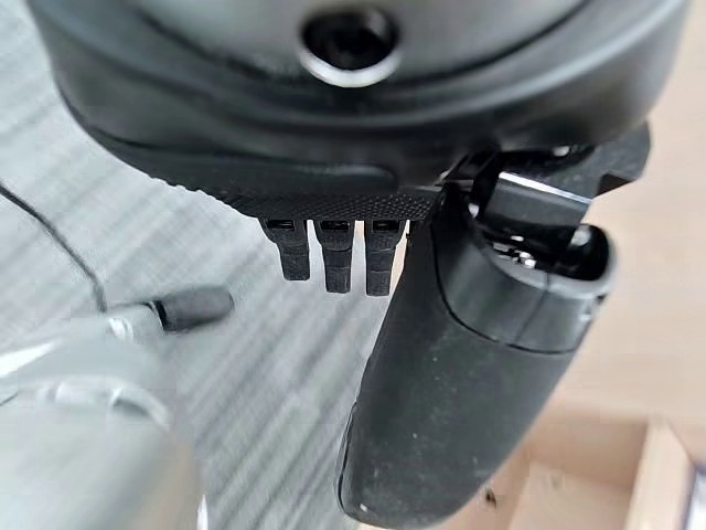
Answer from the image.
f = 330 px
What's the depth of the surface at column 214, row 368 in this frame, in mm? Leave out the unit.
565
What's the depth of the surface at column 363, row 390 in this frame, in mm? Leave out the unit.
77
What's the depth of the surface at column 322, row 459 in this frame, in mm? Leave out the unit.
627
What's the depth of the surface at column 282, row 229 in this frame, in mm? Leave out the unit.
136
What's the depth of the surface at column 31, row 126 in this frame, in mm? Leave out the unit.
493
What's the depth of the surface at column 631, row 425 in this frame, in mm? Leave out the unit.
388
